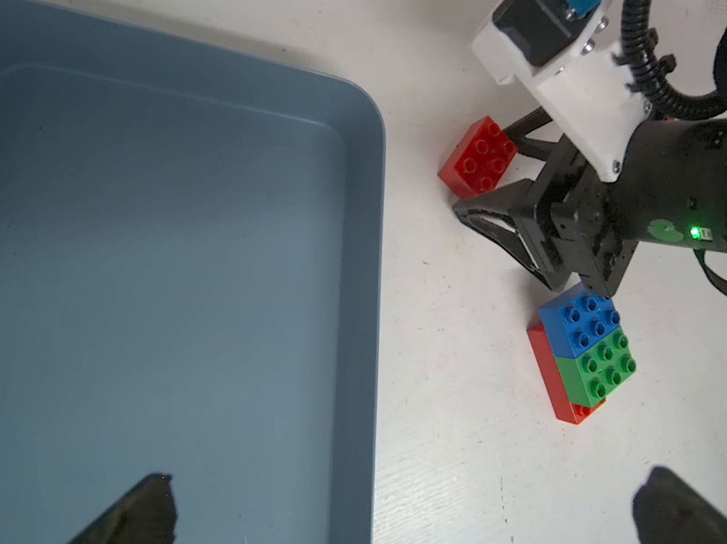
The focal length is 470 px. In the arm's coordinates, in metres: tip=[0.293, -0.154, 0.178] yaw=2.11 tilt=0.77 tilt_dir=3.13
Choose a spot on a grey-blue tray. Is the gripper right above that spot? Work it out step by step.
Grey-blue tray: pixel (111, 287)
Spot straight below the gripper: (264, 383)
Gap right in the picture ~ -0.071 m
Gap up in the picture ~ 0.045 m
Picture right, in the arm's axes = (cos(yaw), sin(yaw)) = (cos(2.11), sin(2.11)) = (-0.513, 0.858)
Picture up, in the arm's axes = (-sin(yaw), cos(yaw)) = (-0.858, -0.513)
Move = gap right * picture right + gap up * picture up = -0.071 * (-0.513, 0.858) + 0.045 * (-0.858, -0.513) = (-0.002, -0.084) m
Target = tip + move = (0.293, -0.154) + (-0.002, -0.084) = (0.291, -0.238) m
Distance to move = sqrt((-0.002)**2 + (-0.084)**2) = 0.084 m
Lined up (within 0.02 m)? 0.084 >= 0.02, so no
